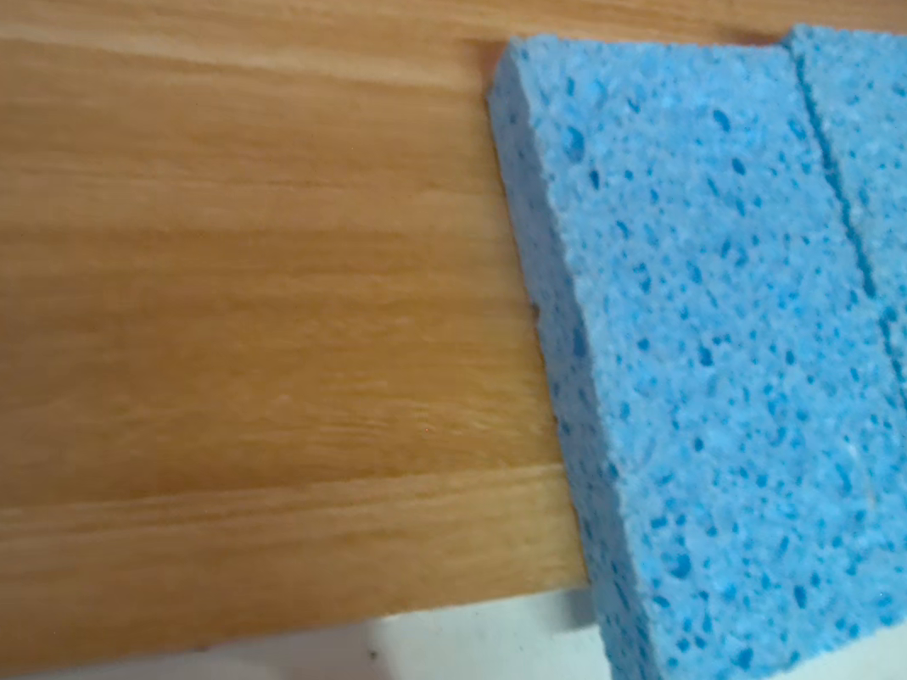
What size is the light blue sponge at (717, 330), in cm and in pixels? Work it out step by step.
Real span ~ 11.7 cm
Opposite edges: (651, 44), (794, 663)
Span in pixels = sqrt((794 - 651)**2 + (663 - 44)**2) = 635 px
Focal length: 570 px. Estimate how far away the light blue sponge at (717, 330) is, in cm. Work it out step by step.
Distance from the camera = focal length * real span / span in pixels = 570 * 11.7 / 635 = 10.5 cm
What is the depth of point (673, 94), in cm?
11.9
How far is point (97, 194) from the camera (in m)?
0.095
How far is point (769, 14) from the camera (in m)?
0.157
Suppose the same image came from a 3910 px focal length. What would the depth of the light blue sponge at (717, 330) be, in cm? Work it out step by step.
Distance from the camera = focal length * real span / span in pixels = 3910 * 11.7 / 635 = 72.0 cm
